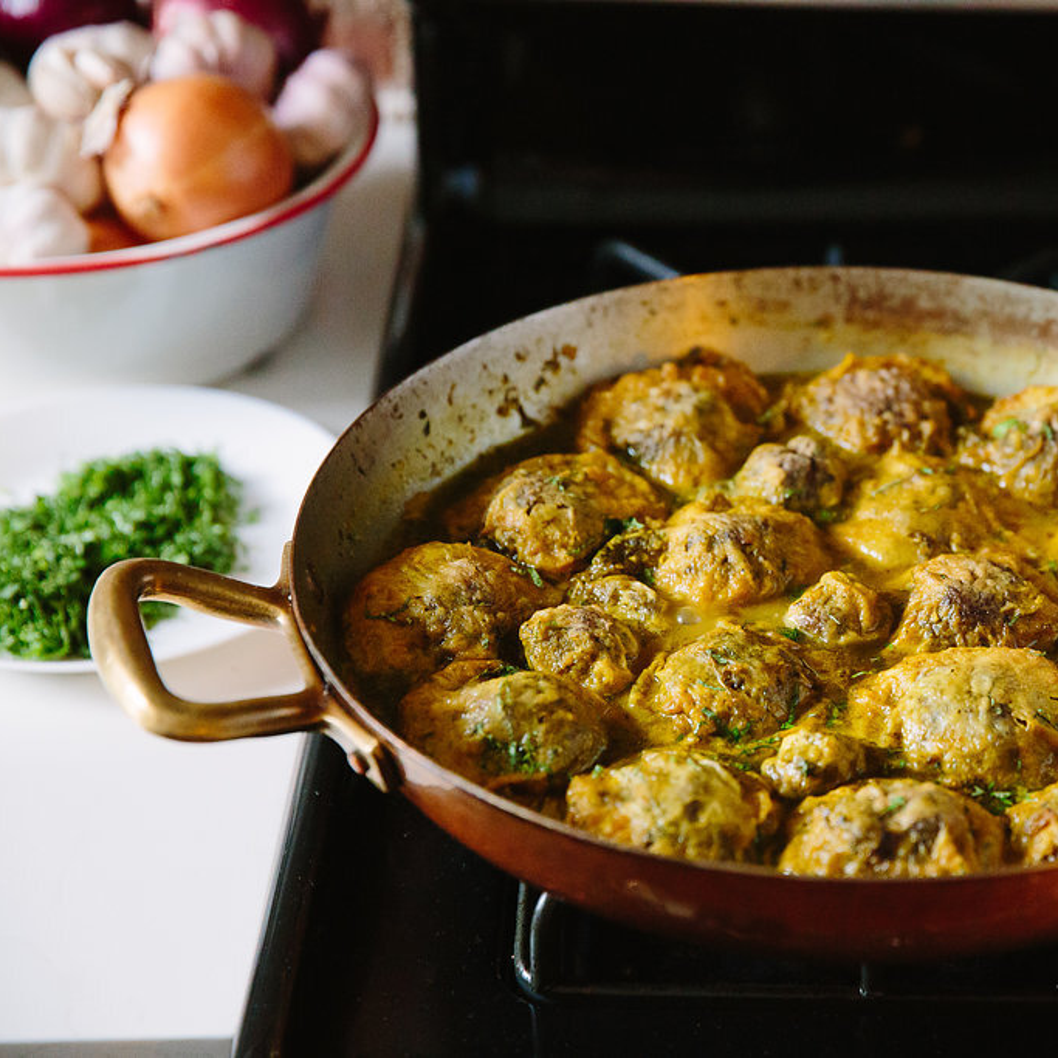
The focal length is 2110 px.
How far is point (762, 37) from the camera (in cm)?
89.1
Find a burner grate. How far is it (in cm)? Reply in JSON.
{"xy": [713, 975], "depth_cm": 63.1}
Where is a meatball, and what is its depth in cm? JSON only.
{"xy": [975, 717], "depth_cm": 62.4}
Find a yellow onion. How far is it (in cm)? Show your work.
Location: (194, 155)
Edge pixels: (103, 174), (284, 138)
Span in pixels = √((284 − 103)² + (174 − 138)²) = 185 px
Physical span ≈ 7.1 cm
Distance = focal length × physical span ÷ span in pixels = 2110 × 7.1 ÷ 185 = 81.0 cm
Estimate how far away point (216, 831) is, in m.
0.678
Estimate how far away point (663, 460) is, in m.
0.752
